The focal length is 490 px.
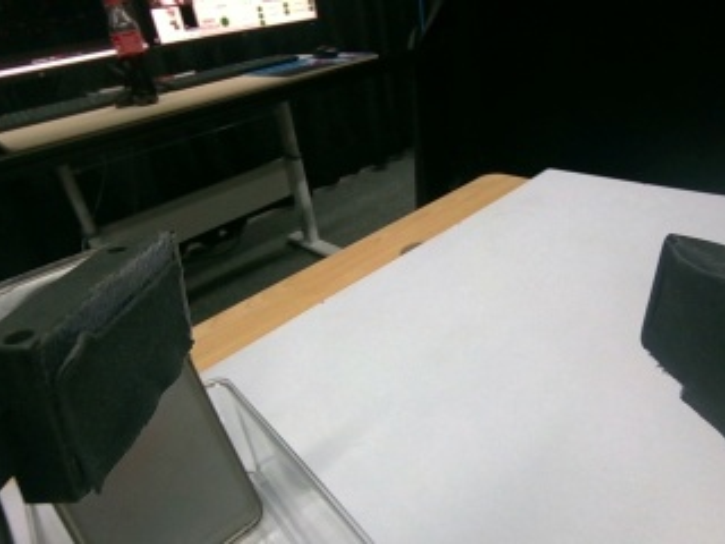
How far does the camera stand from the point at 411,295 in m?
0.448

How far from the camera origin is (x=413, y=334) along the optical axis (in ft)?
1.312

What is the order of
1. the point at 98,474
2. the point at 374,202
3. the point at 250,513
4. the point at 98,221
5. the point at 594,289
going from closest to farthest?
the point at 98,474 → the point at 250,513 → the point at 594,289 → the point at 98,221 → the point at 374,202

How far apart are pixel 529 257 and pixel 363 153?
2251 millimetres

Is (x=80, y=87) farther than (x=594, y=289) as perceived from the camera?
Yes

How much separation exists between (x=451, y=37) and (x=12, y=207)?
5.134 ft

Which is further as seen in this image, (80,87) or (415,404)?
(80,87)

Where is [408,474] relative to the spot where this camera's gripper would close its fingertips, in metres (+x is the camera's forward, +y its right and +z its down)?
(0.176, 0.014, 0.117)

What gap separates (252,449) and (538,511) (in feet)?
0.514

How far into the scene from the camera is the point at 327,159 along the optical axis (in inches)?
98.82

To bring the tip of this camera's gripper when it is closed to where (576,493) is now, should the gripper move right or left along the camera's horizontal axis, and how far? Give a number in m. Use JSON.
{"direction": "right", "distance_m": 0.102}

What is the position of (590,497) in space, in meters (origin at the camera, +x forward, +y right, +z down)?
(0.256, 0.121, 0.120)

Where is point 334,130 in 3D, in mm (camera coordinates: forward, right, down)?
(2477, -139, -711)

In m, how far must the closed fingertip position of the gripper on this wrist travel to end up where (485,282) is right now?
0.352

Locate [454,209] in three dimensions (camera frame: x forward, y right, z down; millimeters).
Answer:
(647, 122, -82)

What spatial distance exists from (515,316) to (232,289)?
1.579m

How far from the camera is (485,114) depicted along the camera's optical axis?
1553 millimetres

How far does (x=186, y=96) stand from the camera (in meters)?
1.255

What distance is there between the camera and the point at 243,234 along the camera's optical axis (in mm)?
2271

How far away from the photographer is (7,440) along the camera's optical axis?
6.4 cm

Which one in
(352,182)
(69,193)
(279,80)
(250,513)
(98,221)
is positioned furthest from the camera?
(352,182)

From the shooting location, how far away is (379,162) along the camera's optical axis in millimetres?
2721

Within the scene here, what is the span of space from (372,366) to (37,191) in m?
1.828

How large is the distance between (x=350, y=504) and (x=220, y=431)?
8.3 cm

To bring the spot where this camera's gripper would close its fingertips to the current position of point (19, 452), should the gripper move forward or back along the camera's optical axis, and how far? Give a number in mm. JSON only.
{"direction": "back", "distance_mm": 47}

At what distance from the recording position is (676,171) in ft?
3.735

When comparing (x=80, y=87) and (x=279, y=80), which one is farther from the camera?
(x=80, y=87)
